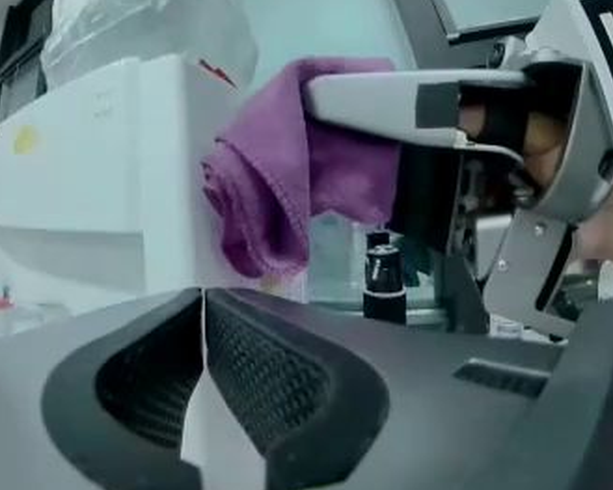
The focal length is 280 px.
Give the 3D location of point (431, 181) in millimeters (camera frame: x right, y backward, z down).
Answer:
(70, -159, -31)

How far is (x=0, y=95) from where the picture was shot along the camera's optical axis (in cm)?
99.0

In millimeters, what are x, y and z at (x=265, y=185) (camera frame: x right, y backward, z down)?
(-18, -127, -27)

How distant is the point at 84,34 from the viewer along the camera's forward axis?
0.501 ft

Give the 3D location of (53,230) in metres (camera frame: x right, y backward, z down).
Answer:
(-0.159, -0.136, 0.002)

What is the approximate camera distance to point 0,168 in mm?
144

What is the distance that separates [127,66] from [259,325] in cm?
14.6

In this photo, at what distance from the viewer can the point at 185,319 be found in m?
0.100

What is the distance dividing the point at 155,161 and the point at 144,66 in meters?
0.056

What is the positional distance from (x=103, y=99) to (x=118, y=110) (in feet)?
0.054

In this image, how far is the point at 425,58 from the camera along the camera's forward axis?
0.596 meters

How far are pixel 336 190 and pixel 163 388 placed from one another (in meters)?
0.119

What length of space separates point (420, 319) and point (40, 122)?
80.3cm

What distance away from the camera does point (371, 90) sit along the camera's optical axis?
0.388 feet

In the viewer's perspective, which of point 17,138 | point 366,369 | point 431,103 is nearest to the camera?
point 366,369

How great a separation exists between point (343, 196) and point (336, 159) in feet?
0.066

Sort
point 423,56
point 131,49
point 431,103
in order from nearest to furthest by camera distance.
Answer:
point 431,103, point 131,49, point 423,56

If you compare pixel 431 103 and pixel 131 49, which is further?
pixel 131 49

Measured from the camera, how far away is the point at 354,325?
9.5 centimetres

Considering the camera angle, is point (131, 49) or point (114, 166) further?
point (131, 49)

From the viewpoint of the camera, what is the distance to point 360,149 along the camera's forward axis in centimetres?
14.4

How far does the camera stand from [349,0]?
652 mm

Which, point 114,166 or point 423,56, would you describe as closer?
point 114,166
